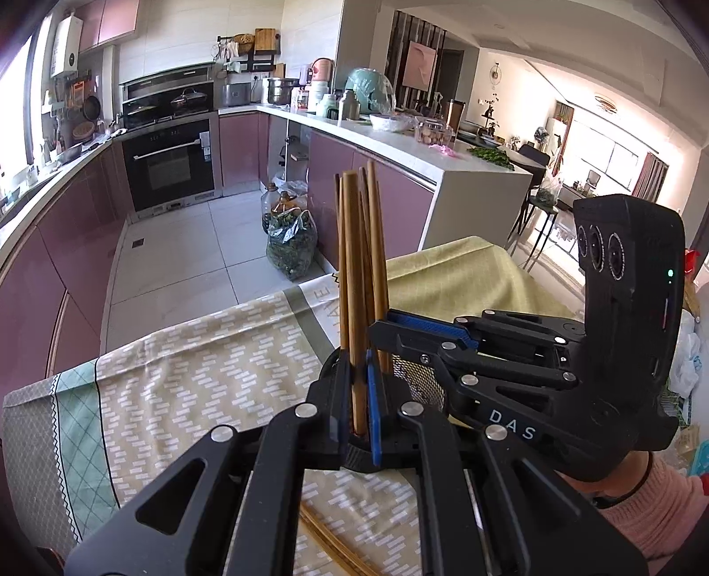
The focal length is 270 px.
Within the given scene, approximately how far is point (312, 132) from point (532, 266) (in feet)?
7.920

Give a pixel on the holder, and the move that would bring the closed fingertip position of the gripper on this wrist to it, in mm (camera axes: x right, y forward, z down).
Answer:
(421, 381), offset (48, 57, 34)

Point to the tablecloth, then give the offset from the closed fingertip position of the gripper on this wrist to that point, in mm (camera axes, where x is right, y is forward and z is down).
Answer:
(200, 377), offset (-163, 110, 59)

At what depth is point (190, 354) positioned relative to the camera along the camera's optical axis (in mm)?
253

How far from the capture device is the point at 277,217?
1.381 m

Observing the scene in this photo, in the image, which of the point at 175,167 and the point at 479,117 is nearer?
the point at 175,167

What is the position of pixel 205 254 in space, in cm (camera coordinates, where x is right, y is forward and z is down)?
(-93.2, 150.2, -20.3)

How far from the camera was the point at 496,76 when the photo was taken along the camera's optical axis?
3.137 meters

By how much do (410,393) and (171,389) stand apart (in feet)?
0.840

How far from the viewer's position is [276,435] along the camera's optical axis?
0.218ft

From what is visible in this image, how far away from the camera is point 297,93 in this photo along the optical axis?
1.489 metres

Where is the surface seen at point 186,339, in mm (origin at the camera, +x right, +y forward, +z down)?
(-191, 261, 59)

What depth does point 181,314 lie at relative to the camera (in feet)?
3.785

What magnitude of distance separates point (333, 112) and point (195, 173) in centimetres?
137.0

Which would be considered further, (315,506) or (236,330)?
(236,330)

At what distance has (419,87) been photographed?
9.381 ft

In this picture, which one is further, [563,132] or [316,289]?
[563,132]

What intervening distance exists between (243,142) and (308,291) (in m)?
2.113

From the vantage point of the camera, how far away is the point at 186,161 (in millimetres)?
1684
